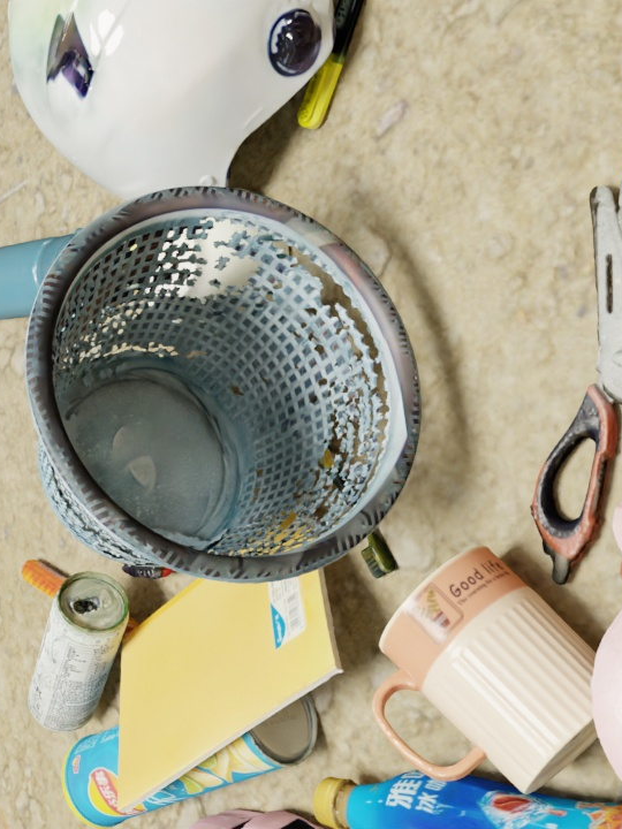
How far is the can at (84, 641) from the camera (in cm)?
82.6
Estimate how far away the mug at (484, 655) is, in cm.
56.8
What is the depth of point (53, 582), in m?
0.871
